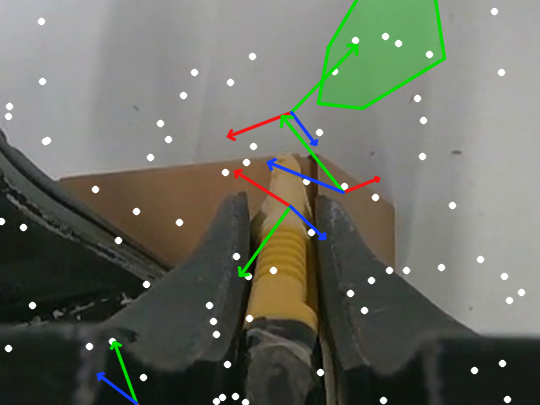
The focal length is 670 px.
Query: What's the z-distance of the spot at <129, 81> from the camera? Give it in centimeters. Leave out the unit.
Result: 39.1
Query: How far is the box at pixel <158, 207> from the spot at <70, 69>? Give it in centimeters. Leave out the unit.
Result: 20.7
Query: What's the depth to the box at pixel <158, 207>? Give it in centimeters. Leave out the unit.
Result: 24.3
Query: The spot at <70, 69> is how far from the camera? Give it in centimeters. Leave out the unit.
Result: 41.3
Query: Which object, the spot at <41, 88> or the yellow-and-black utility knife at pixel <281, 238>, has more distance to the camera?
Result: spot at <41, 88>
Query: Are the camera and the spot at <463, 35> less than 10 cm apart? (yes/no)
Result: no
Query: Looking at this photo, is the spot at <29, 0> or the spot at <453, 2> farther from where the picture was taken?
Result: spot at <29, 0>
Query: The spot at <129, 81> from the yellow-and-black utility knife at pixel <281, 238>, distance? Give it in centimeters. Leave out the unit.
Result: 29.7
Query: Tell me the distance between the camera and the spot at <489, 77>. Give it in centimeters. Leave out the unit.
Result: 30.1
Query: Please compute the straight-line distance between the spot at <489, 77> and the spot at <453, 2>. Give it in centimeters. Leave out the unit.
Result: 4.3
